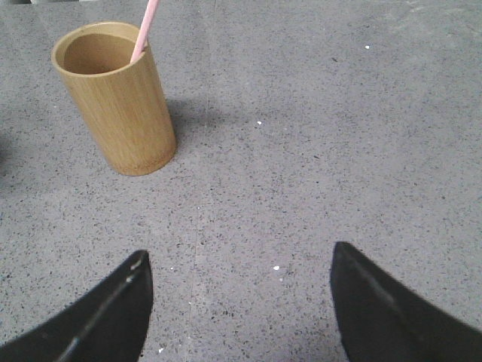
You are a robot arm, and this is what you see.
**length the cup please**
roughly 5.8 inches

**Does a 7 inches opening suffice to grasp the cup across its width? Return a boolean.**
true

